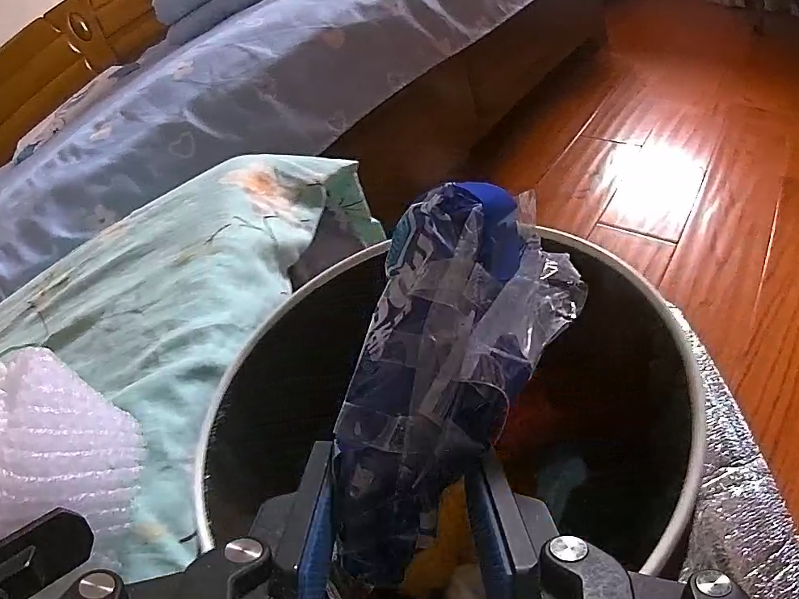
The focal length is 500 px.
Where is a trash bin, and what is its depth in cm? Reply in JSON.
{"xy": [624, 358], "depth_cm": 20.4}
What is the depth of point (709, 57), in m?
1.118
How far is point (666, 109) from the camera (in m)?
1.013
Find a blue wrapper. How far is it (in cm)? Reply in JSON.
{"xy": [471, 307], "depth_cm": 11.1}
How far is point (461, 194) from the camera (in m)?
0.123
